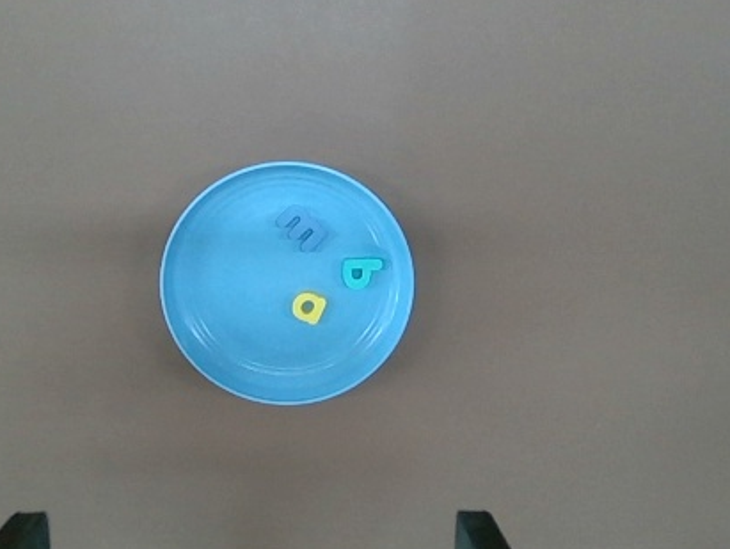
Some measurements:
nearest pick (point (111, 103), point (329, 434)) - Point (111, 103).
point (494, 349) ↔ the blue plate at (240, 338) distance - 21.4 centimetres.
point-to-point distance point (119, 73)–point (411, 130) - 22.6 centimetres.
